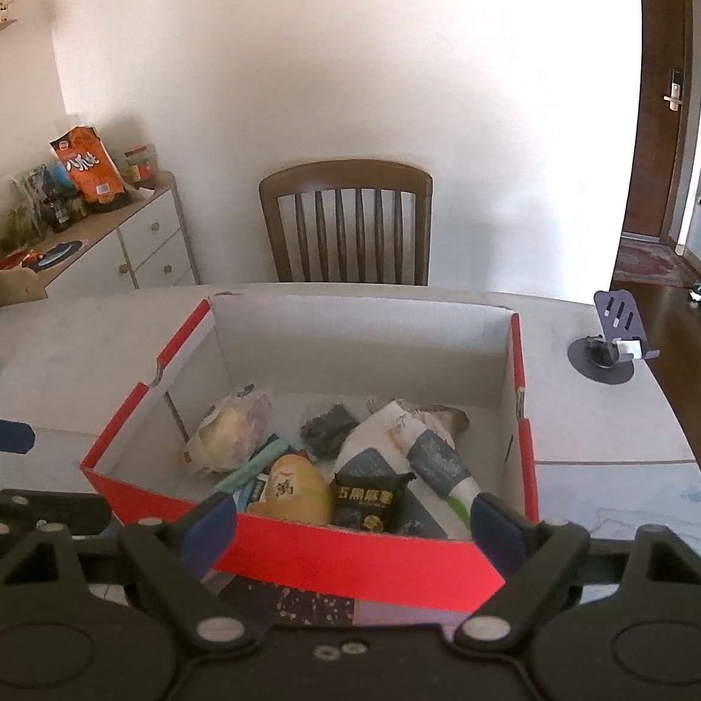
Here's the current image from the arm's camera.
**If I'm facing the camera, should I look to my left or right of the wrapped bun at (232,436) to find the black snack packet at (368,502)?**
left

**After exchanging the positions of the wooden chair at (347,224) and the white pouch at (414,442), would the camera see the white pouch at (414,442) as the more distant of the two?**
yes

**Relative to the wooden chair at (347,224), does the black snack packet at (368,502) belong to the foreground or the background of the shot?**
the foreground

